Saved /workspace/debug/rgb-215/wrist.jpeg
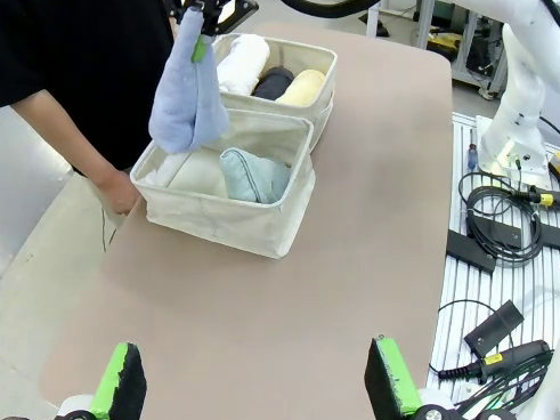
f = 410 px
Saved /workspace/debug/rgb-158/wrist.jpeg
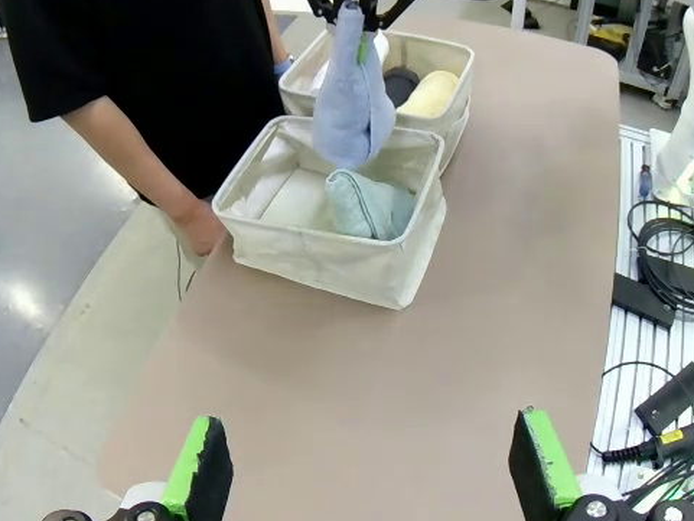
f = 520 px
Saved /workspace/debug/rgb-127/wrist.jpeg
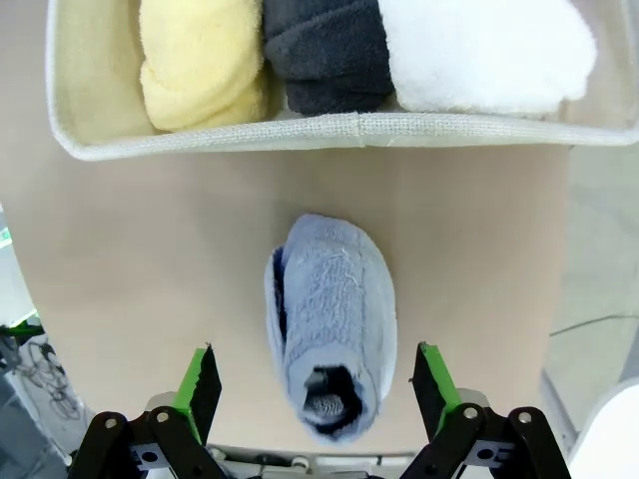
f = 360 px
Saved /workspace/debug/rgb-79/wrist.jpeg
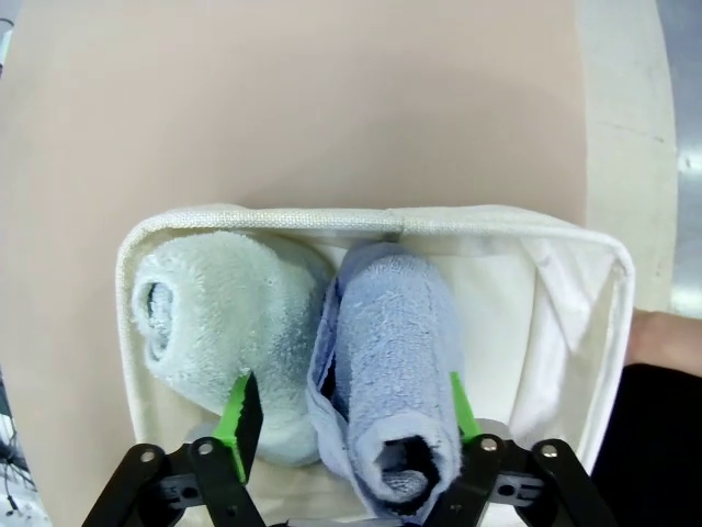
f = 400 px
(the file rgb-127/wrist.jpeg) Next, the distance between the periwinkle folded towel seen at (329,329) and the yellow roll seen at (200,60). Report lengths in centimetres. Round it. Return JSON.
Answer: {"answer_cm": 15}
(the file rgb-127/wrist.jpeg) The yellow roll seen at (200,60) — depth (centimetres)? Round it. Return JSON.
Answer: {"answer_cm": 17}
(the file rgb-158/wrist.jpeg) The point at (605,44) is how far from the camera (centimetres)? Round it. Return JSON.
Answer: {"answer_cm": 231}
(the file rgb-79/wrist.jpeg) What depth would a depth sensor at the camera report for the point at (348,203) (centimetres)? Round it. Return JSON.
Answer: {"answer_cm": 30}
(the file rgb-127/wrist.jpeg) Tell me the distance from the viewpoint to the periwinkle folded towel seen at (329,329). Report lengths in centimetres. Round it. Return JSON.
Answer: {"answer_cm": 11}
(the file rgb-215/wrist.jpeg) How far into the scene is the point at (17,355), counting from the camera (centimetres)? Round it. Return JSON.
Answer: {"answer_cm": 143}
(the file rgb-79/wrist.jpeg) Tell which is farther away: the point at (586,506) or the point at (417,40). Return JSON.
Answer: {"answer": "point at (417,40)"}
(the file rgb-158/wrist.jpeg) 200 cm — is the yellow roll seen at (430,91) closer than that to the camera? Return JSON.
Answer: {"answer": true}
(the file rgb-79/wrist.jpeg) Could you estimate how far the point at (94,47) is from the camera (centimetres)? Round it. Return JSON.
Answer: {"answer_cm": 28}
